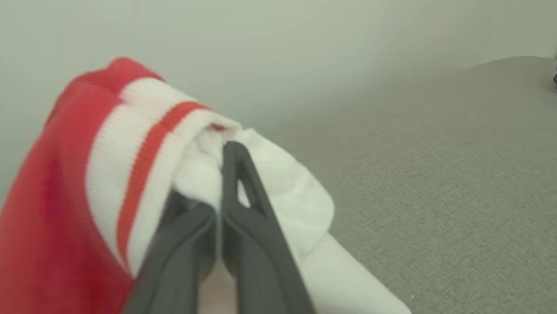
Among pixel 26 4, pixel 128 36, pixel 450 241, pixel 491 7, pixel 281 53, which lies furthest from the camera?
pixel 491 7

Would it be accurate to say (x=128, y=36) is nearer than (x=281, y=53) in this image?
Yes

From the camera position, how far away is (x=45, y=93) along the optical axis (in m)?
0.515

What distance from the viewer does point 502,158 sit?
469mm

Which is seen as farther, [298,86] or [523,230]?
[298,86]

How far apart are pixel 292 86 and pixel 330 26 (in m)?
0.113

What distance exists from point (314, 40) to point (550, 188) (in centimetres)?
41.2

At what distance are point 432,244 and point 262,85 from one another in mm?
425

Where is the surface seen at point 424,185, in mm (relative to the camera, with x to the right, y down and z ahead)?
(134, 27, 421)

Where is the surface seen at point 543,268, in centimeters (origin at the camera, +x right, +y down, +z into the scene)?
(20.3, 8.7, 35.8)

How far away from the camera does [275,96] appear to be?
29.12 inches

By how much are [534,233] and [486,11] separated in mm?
670

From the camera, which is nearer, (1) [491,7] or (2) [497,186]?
(2) [497,186]

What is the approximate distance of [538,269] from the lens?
1.168 ft

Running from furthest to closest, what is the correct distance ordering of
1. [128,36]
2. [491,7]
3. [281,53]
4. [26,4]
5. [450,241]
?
[491,7] > [281,53] > [128,36] > [26,4] > [450,241]

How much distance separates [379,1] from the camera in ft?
2.481

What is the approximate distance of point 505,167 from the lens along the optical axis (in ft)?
1.502

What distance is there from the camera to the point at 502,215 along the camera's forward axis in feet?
1.319

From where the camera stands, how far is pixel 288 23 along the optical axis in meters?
0.674

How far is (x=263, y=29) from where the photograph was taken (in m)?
0.654

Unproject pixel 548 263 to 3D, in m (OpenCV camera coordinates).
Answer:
(0.209, 0.084, 0.363)

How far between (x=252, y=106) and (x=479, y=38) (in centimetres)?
53.4

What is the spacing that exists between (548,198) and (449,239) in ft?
0.402
